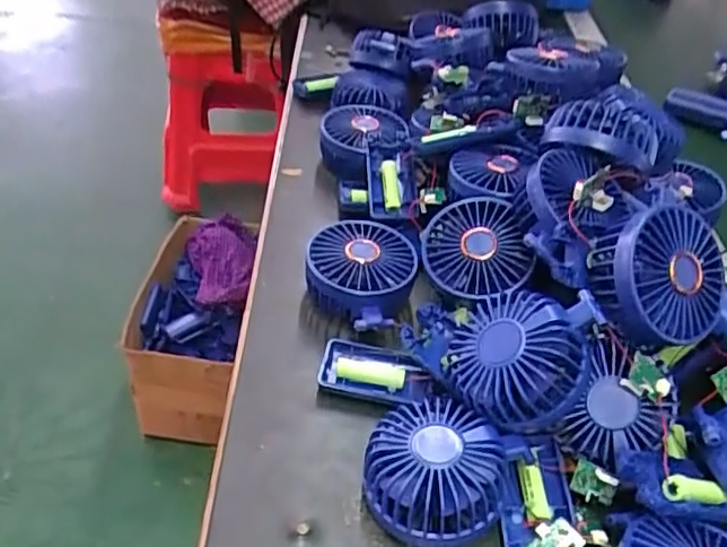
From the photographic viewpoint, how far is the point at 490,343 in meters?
0.442

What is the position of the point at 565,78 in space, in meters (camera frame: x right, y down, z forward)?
(0.198, -0.191, 0.676)

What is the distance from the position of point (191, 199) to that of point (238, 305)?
718mm

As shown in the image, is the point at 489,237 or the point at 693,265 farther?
the point at 489,237

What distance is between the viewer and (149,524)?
111.4 centimetres

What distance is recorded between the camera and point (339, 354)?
0.505 meters

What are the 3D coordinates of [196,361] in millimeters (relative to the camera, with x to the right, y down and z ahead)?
(-256, 134, 1057)

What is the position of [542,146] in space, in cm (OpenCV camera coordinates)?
(14.6, -10.4, 56.3)

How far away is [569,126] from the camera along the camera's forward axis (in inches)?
21.79

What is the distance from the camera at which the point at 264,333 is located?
0.500m

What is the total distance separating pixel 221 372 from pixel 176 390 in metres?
0.149

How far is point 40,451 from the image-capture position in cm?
120.5

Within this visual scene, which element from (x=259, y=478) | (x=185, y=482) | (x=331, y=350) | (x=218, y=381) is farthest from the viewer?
(x=185, y=482)

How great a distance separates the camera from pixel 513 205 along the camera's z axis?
535 mm

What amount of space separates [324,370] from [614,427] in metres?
0.199

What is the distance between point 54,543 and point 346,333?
858mm

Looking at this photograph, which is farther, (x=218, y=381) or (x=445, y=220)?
(x=218, y=381)

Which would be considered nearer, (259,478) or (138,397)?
(259,478)

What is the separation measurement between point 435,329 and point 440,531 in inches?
6.10

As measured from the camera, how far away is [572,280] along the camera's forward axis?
464 mm

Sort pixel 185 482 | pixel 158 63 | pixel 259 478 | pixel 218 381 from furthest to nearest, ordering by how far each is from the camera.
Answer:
pixel 158 63 → pixel 185 482 → pixel 218 381 → pixel 259 478

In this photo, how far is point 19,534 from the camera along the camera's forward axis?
3.692 feet

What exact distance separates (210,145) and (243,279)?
2.144ft
